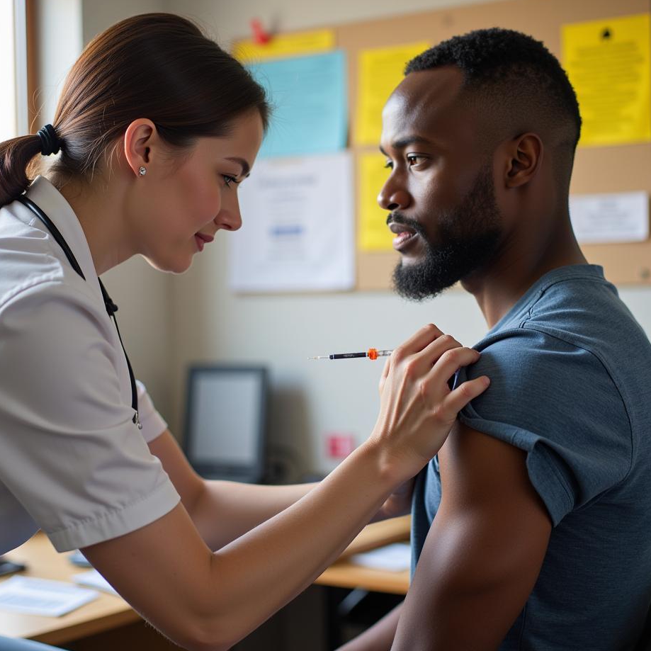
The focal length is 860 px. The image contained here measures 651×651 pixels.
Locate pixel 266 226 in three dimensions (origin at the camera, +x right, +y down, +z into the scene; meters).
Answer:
(-0.18, -0.31, 2.67)

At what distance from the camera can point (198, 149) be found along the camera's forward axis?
3.74 feet

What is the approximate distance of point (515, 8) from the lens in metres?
2.28

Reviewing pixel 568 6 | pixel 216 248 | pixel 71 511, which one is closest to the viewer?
pixel 71 511

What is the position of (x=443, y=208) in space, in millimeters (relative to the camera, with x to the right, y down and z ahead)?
(166, -164, 1208)

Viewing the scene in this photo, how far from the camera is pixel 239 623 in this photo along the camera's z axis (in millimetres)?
956

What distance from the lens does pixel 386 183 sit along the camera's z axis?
125 cm

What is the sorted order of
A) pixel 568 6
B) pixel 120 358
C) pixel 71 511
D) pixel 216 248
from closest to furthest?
pixel 71 511, pixel 120 358, pixel 568 6, pixel 216 248

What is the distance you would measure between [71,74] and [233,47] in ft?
4.68

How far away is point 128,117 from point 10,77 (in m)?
1.68

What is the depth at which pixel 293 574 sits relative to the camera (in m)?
0.98

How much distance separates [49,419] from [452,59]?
753mm

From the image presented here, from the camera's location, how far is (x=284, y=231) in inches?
104

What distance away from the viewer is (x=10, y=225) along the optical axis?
1032 mm

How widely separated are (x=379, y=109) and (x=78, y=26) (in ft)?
2.96

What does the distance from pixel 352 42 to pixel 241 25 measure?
40cm

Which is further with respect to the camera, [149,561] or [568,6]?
[568,6]

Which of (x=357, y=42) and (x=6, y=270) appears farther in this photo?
(x=357, y=42)

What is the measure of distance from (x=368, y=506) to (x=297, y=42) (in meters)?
1.91

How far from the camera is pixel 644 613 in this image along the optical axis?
43.4 inches

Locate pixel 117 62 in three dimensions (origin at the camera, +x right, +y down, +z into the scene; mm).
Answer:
(-270, -341, 1113)

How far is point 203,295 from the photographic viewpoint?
279 centimetres

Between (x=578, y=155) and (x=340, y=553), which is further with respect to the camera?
(x=578, y=155)
